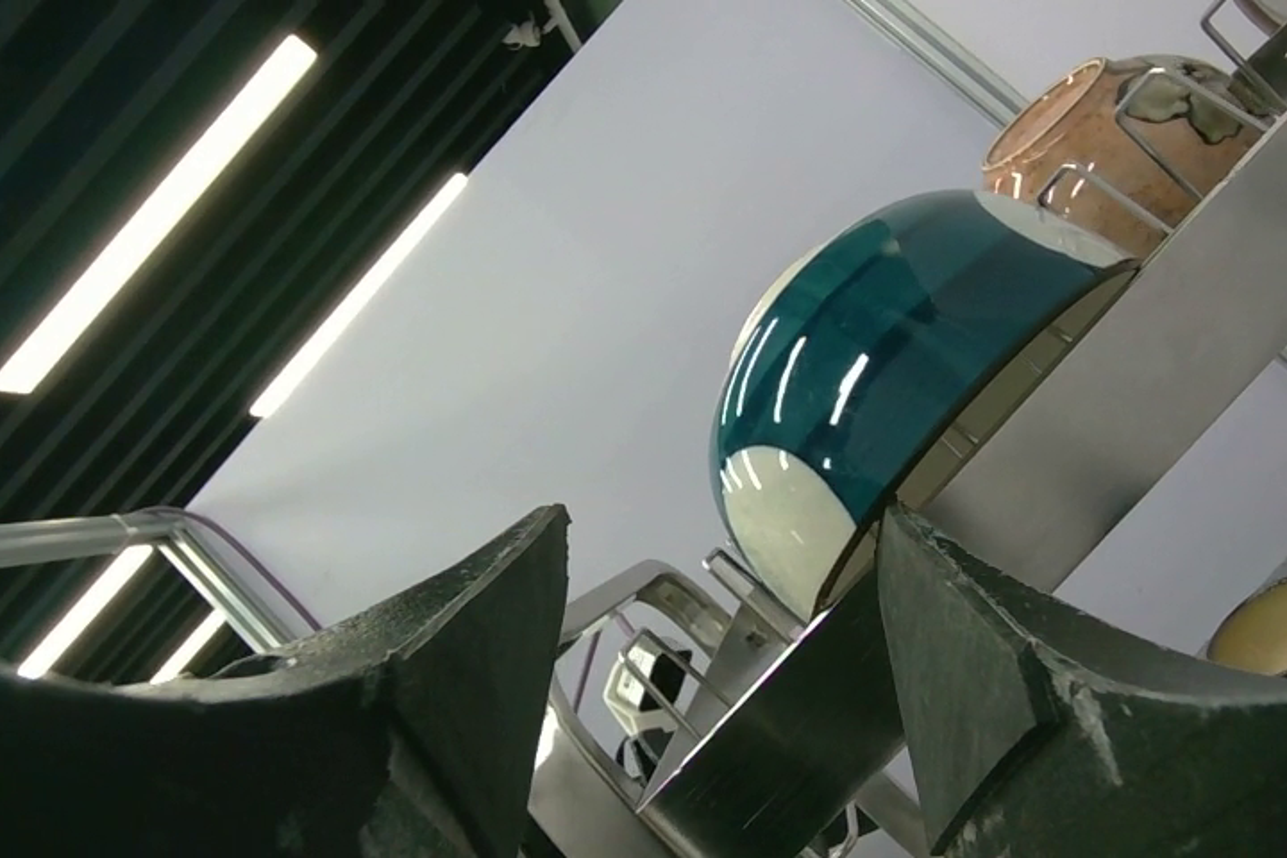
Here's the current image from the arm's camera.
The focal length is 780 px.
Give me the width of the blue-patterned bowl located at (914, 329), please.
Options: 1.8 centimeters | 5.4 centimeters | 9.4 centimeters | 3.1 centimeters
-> 5.4 centimeters
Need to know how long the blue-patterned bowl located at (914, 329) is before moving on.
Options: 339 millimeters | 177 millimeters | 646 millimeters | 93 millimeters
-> 93 millimeters
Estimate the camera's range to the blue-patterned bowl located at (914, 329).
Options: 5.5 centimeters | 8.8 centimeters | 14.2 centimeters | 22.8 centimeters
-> 14.2 centimeters
